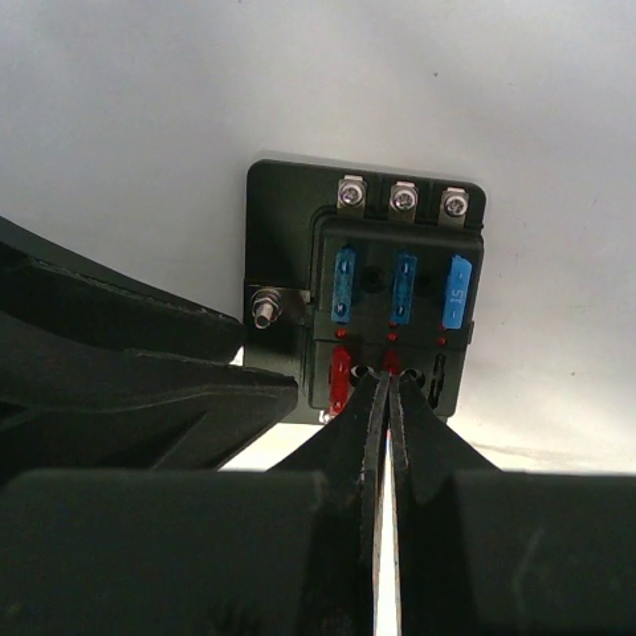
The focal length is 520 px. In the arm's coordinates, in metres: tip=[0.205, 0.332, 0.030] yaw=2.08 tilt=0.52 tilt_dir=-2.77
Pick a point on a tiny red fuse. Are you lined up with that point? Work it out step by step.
Tiny red fuse: at (342, 361)
Going straight down, the gripper lands at: (374, 350)
Error right in the picture ≈ -0.009 m
Error up in the picture ≈ 0.006 m (as if seen from straight overhead; perspective puts the point's pixel below the landing spot)
Picture right, in the arm's axes = (cos(yaw), sin(yaw)) = (cos(2.08), sin(2.08)) = (-0.487, 0.873)
Picture up, in the arm's axes = (-sin(yaw), cos(yaw)) = (-0.873, -0.487)
Move = error right · picture right + error up · picture up = -0.009 · (-0.487, 0.873) + 0.006 · (-0.873, -0.487) = (-0.001, -0.011) m
New position = tip + move = (0.205, 0.332) + (-0.001, -0.011) = (0.204, 0.321) m
Length of the move = √((-0.001)² + (-0.011)²) = 0.011 m
Lined up (within 0.02 m)? 0.011 < 0.02, so yes
